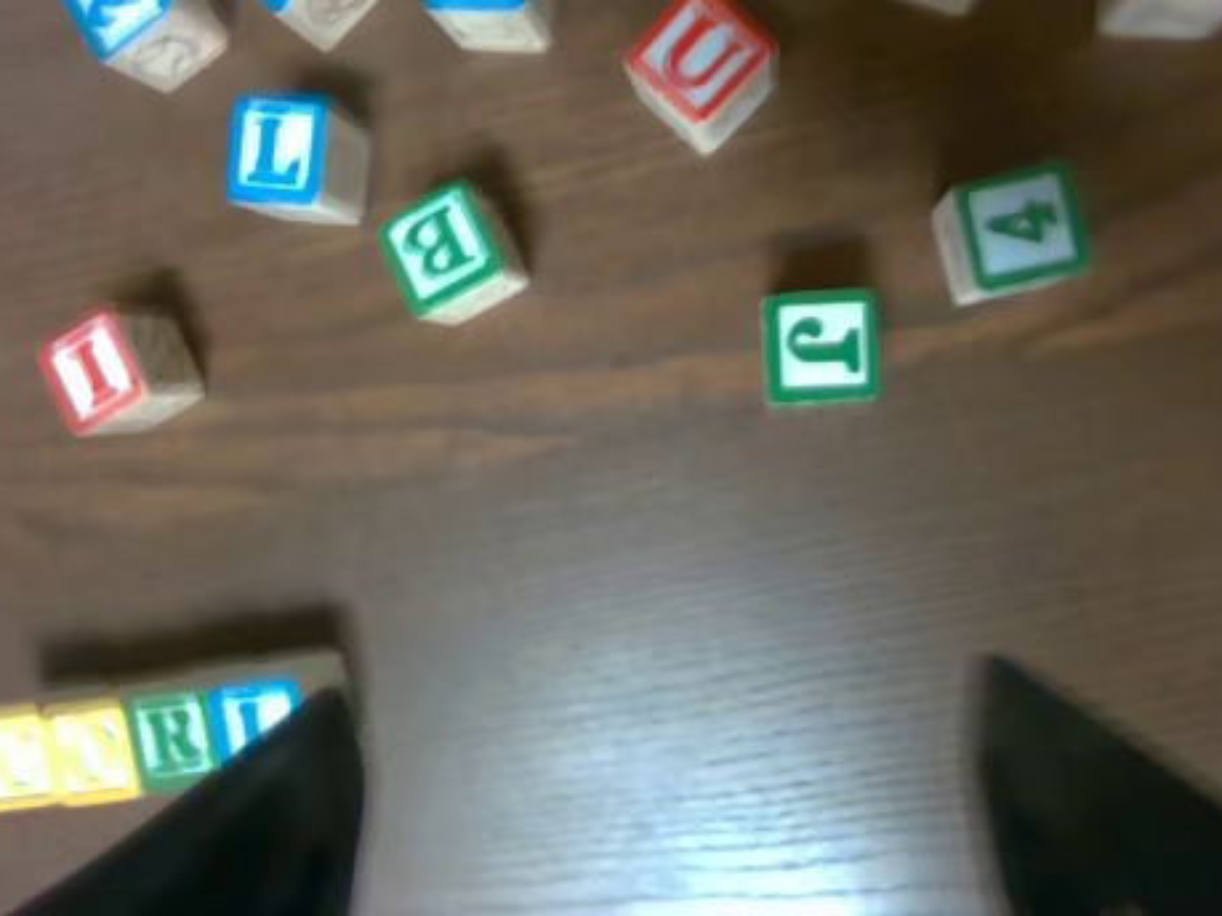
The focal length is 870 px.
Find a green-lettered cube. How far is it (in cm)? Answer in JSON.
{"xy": [821, 326], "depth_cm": 23.6}
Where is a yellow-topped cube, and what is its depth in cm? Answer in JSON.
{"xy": [3, 728], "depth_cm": 27.9}
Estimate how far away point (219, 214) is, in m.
0.29
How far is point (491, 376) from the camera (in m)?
0.28
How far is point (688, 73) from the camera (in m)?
0.24
